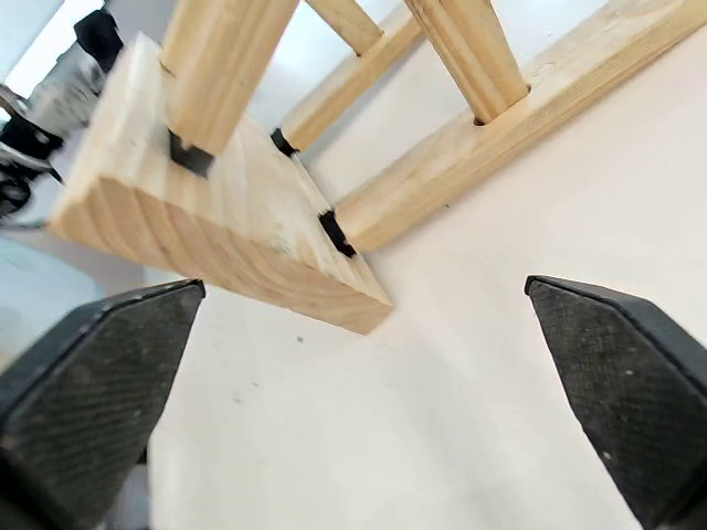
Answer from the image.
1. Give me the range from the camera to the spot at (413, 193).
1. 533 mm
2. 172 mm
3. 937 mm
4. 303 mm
2
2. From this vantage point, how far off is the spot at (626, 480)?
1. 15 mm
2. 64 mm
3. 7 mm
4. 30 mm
2
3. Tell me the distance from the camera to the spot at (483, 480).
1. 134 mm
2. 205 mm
1
